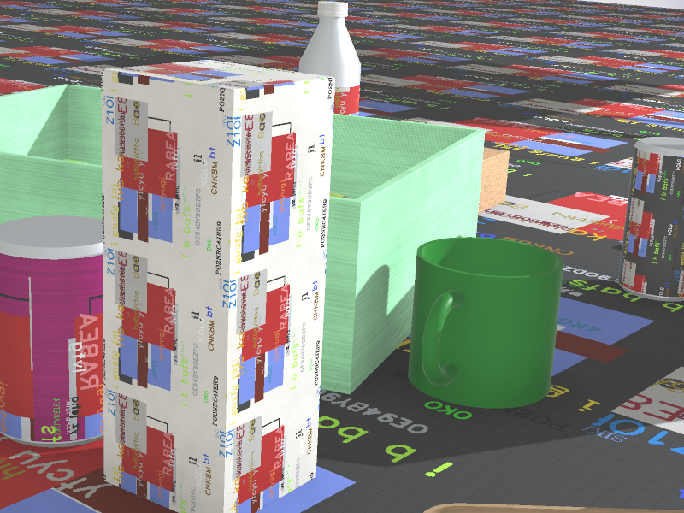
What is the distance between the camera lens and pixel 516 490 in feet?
1.93

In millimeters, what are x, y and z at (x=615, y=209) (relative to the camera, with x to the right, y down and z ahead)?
(290, -49, 1219)

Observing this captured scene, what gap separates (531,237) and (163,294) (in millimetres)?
623

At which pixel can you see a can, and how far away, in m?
(51, 331), 0.587 m

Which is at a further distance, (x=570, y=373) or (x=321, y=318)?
(x=570, y=373)

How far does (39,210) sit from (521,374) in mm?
326

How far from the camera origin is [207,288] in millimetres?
507

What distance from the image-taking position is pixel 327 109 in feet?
1.75

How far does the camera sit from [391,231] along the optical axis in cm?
73.1

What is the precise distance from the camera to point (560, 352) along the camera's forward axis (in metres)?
0.79

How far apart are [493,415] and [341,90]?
54.6 centimetres

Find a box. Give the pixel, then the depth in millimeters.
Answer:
(213, 280), 504 millimeters

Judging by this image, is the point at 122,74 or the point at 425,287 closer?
the point at 122,74

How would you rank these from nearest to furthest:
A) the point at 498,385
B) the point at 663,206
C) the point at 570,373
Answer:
the point at 498,385 → the point at 570,373 → the point at 663,206

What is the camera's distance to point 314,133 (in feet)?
1.74

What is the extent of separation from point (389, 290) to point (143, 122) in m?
0.28

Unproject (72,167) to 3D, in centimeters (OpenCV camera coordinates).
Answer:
(-17.1, -5.7, 73.0)

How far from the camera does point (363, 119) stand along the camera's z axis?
3.172 feet

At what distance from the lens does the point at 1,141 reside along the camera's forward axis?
3.221ft
